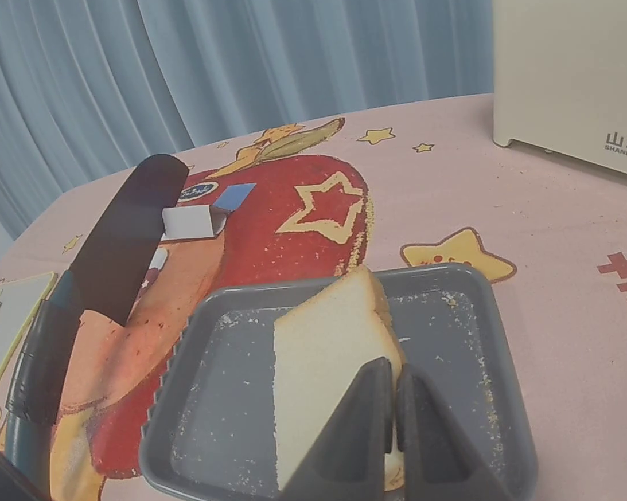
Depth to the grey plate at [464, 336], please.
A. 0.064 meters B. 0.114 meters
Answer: B
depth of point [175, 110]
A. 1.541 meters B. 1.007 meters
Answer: B
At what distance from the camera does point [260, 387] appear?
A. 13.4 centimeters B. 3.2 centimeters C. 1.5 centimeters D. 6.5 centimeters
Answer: A
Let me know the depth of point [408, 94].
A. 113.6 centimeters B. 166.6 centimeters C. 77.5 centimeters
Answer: C
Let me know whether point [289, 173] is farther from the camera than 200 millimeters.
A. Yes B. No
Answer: A
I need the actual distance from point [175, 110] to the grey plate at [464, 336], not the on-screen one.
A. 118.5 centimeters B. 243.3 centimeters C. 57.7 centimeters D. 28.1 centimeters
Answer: A
